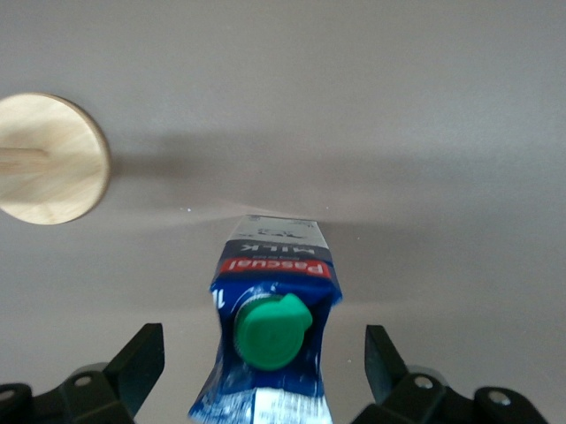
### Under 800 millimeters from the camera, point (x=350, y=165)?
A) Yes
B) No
A) Yes

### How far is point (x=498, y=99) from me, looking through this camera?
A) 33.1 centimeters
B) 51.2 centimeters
A) 33.1 centimeters

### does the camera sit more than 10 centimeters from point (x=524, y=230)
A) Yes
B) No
A) Yes

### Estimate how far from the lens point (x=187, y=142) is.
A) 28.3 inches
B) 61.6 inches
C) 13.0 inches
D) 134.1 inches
C) 13.0 inches

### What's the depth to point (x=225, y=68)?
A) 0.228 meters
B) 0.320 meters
B) 0.320 meters

